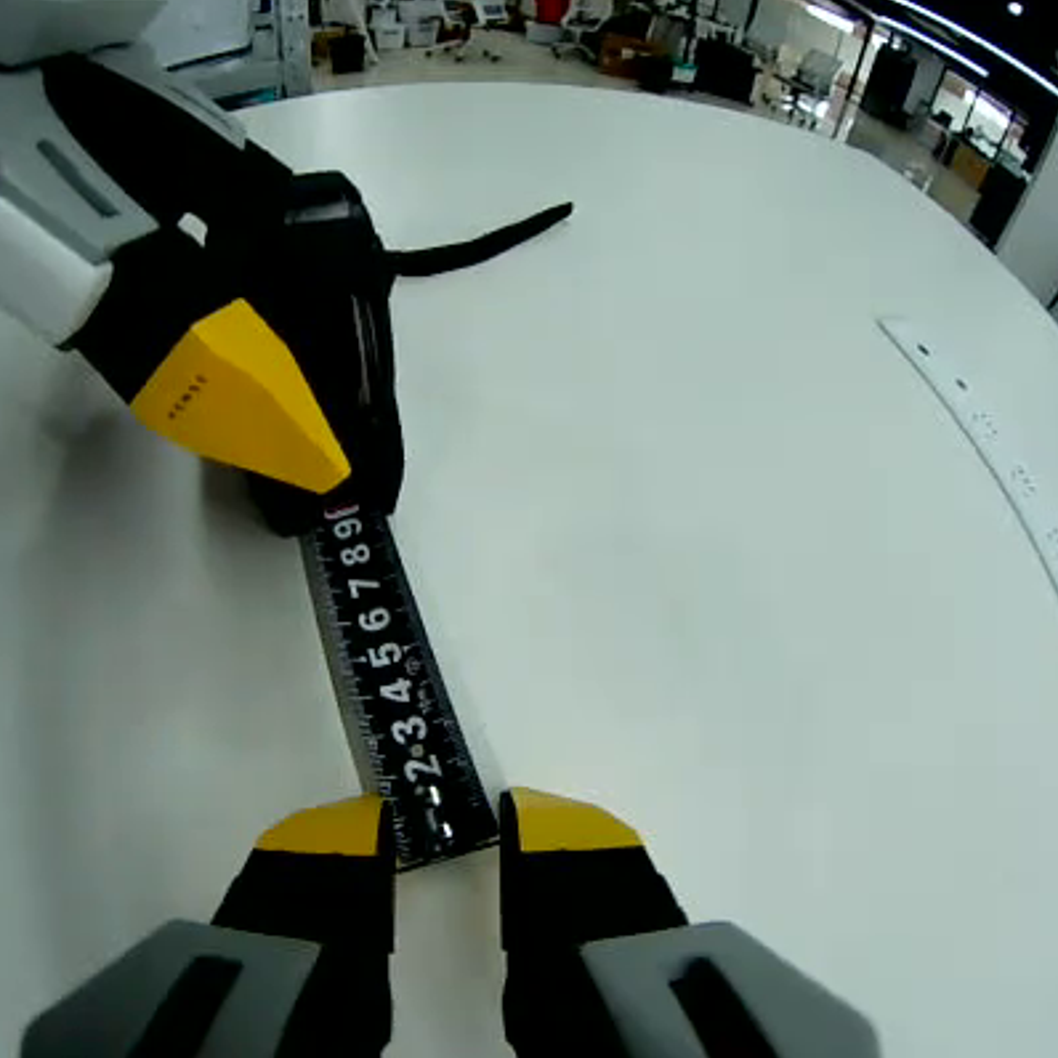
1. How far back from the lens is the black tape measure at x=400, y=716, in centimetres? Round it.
12 centimetres, roughly.
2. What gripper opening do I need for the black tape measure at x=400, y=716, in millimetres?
Somewhere near 24 millimetres.
